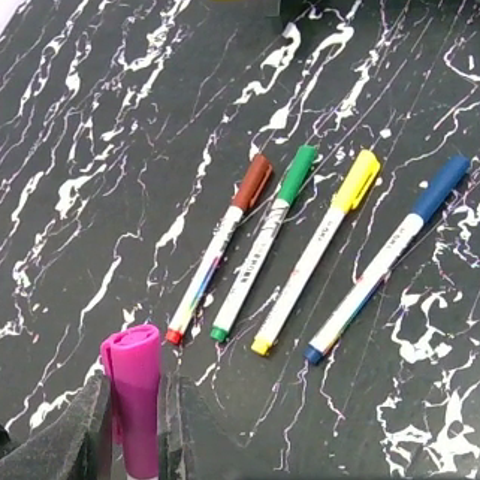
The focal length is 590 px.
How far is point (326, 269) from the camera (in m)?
0.352
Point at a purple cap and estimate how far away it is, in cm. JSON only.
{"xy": [132, 352], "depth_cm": 13.6}
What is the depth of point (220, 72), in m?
0.468
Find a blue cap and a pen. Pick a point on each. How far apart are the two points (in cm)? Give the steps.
Blue cap: pixel (450, 174), depth ~ 32.6 cm
Pen: pixel (431, 199), depth ~ 32.6 cm
Offset in the image plane ~ 1.8 cm
Depth offset = 32.6 - 32.6 = 0.0 cm
Distance = sqrt(offset in the image plane**2 + depth offset**2) = sqrt(1.8**2 + 0.0**2) = 1.8 cm
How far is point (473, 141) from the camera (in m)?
0.337
